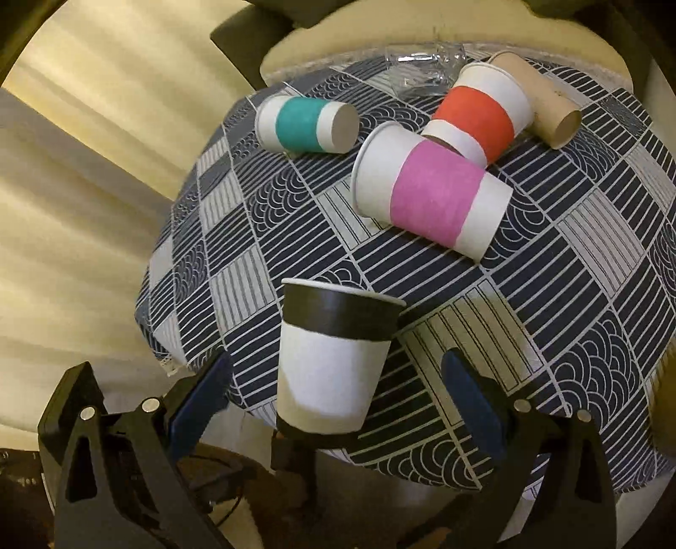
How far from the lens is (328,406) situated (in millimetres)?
123

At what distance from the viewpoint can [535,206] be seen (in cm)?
15.1

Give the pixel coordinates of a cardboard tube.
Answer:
(540,107)

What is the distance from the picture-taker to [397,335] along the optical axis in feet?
0.561

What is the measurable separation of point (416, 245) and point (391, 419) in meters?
0.126

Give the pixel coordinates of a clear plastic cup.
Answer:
(418, 70)

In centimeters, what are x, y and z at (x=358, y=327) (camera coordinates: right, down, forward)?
(1.1, 2.3, 12.3)

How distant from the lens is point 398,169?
13.7 centimetres

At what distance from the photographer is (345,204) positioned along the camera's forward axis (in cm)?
22.6

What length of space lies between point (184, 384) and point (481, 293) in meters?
0.175

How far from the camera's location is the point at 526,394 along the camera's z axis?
11.9 centimetres

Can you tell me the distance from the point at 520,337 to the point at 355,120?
242 mm

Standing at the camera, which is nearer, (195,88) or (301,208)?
(301,208)

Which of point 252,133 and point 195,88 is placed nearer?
point 252,133

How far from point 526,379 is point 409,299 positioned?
10.0 centimetres

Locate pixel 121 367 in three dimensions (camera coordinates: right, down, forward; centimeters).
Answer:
(-69.5, 28.4, 59.2)

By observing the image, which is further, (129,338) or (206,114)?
(206,114)

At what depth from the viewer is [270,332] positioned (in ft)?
0.707

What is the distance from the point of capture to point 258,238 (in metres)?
0.261
